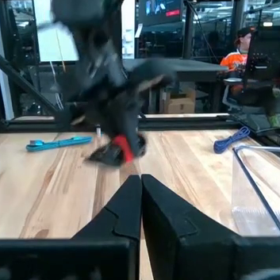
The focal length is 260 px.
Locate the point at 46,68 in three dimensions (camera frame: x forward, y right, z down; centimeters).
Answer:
(322.2, -121.3, -92.5)

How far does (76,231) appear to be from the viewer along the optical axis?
0.360m

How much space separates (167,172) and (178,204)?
466 mm

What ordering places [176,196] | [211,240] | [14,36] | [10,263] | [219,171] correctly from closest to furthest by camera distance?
[10,263] < [211,240] < [176,196] < [219,171] < [14,36]

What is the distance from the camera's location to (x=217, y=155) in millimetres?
634

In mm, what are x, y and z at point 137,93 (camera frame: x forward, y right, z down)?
(339, -4, -62)

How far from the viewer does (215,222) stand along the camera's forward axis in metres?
0.067

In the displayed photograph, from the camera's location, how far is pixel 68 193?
44.8 cm

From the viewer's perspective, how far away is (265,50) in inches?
86.03

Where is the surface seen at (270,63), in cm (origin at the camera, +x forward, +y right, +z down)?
(223.6, 108.7, -64.0)

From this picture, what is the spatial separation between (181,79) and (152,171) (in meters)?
0.676

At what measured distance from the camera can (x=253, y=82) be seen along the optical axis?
2277 millimetres

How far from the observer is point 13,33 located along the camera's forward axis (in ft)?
10.759

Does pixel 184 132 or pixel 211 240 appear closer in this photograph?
pixel 211 240

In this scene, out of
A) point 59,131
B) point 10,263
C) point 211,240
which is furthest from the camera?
point 59,131

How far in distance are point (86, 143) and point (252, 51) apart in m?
1.968

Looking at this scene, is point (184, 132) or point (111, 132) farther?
point (184, 132)

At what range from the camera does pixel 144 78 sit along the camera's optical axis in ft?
1.064

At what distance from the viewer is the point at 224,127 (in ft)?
2.699

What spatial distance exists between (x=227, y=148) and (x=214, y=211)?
280 millimetres

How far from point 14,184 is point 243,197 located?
0.413 m

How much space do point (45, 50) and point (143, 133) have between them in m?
2.763

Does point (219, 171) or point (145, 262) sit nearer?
point (145, 262)
